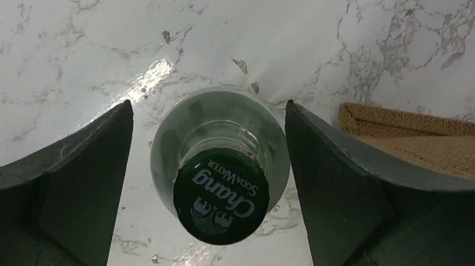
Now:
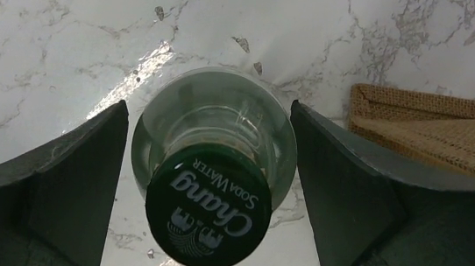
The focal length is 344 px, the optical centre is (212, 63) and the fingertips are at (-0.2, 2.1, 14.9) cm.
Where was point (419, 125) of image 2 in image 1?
[397, 141]
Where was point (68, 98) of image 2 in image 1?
[82, 113]
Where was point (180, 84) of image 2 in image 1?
[190, 102]
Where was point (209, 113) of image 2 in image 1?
[217, 125]
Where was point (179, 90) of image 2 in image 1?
[189, 107]
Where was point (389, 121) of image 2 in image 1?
[373, 137]
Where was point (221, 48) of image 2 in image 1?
[222, 69]
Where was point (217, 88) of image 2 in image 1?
[222, 105]
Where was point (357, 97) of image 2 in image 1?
[344, 115]
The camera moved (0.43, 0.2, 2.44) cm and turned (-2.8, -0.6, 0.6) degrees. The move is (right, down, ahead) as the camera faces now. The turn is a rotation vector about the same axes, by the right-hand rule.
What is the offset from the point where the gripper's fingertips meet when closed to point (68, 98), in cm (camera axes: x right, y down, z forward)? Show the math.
Same point in image 1: (82, 113)
Lens distortion: small
Corrected for the turn = (82, 113) rotated by (2.8, 0.6, -0.6) degrees = (87, 97)
Parallax in x = 87 − 68 = 19 px
Pixels from centre = 87 − 212 = -125 px
Depth = (focal length × move right − pixels from centre × move ahead) ÷ parallax = (344 × 0.43 − (-125) × 2.44) ÷ 19 = (147.92 − (-305)) ÷ 19 = 452.92 ÷ 19 = 23.8 cm
Right of the camera = (x − centre x) × depth ÷ focal length = (68 − 212) × 23.8 ÷ 344 = -10.0 cm
Down from the camera = (y − centre y) × depth ÷ focal length = (98 − 63) × 23.8 ÷ 344 = 2.4 cm
Offset = (right, down, depth) − fingertips = (-10.0, 2.4, 23.8) − (-0.2, 2.1, 14.9) = (-9.8, 0.3, 8.9) cm
Between the fingers? no
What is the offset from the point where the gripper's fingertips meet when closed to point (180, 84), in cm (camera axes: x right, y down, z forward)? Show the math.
Same point in image 1: (190, 102)
Lens distortion: small
Corrected for the turn = (190, 102) rotated by (2.8, 0.6, -0.6) degrees = (194, 85)
Parallax in x = 194 − 180 = 14 px
Pixels from centre = 194 − 212 = -18 px
Depth = (focal length × move right − pixels from centre × move ahead) ÷ parallax = (344 × 0.43 − (-18) × 2.44) ÷ 14 = (147.92 − (-43.92)) ÷ 14 = 191.84 ÷ 14 = 13.7 cm
Right of the camera = (x − centre x) × depth ÷ focal length = (180 − 212) × 13.7 ÷ 344 = -1.3 cm
Down from the camera = (y − centre y) × depth ÷ focal length = (84 − 63) × 13.7 ÷ 344 = 0.8 cm
Offset = (right, down, depth) − fingertips = (-1.3, 0.8, 13.7) − (-0.2, 2.1, 14.9) = (-1.1, -1.3, -1.2) cm
Between the fingers? maybe
